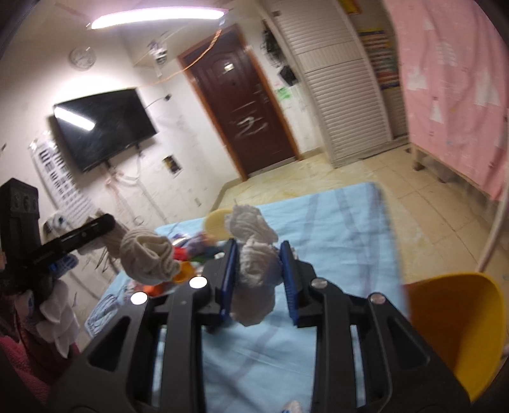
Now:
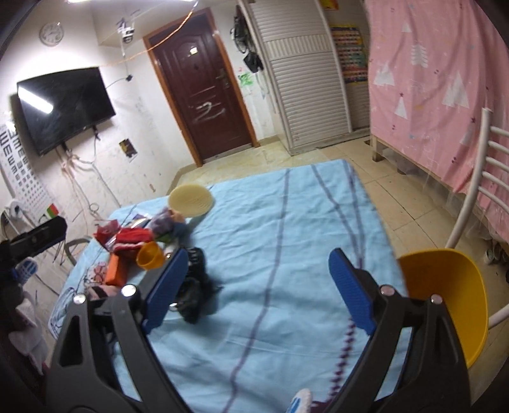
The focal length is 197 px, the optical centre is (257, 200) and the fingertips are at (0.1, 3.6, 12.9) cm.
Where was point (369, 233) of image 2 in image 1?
[383, 263]
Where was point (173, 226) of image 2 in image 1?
[205, 249]
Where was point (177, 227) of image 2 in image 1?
[210, 250]
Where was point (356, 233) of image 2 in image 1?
[370, 264]
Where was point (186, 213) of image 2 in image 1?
[220, 236]
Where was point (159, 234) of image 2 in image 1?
[193, 255]
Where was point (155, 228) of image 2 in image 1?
[190, 250]
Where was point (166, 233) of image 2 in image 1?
[199, 255]
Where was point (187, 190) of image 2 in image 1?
[222, 215]
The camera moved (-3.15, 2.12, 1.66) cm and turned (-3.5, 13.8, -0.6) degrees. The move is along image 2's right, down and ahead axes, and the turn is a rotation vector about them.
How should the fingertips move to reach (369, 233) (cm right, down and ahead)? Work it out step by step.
In image 1: (383, 263)
Lens distortion: too large to triangulate
Estimated depth ≈ 18.2 cm
Right of the camera ≈ 11.8 cm
Down from the camera ≈ 3.5 cm
From the fingertips = (right, down, depth) − fingertips = (11.8, 3.5, 18.2) − (0.1, 3.6, 12.9) = (11.7, -0.1, 5.3) cm
Between the fingers? no
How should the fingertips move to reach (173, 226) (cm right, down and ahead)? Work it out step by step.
In image 1: (205, 249)
Lens distortion: too large to triangulate
Estimated depth ≈ 24.5 cm
Right of the camera ≈ -11.4 cm
Down from the camera ≈ 3.5 cm
From the fingertips = (right, down, depth) − fingertips = (-11.4, 3.5, 24.5) − (0.1, 3.6, 12.9) = (-11.5, -0.1, 11.6) cm
Between the fingers? no
